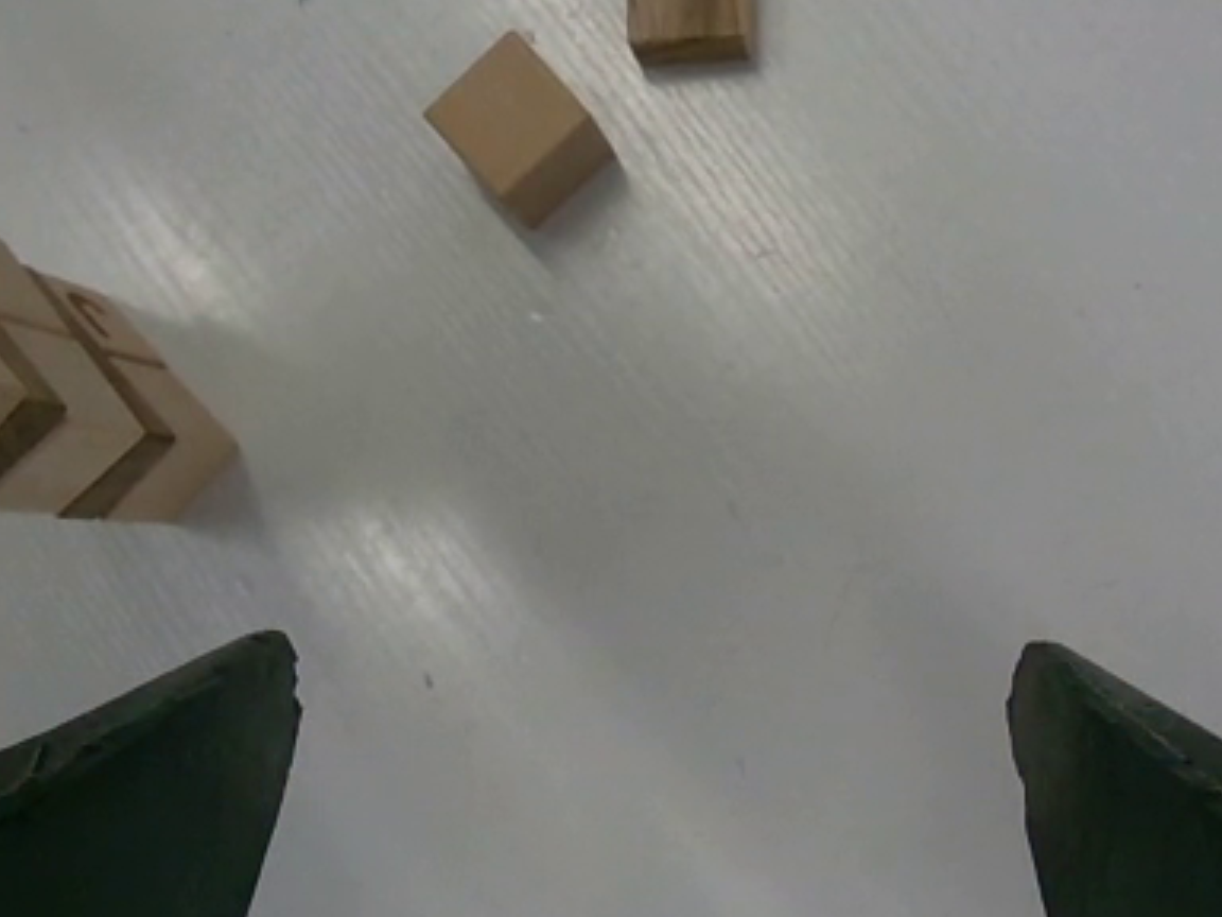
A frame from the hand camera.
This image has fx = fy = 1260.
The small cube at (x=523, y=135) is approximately 3.8 centimeters in width.
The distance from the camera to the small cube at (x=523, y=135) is 29.3 centimeters.
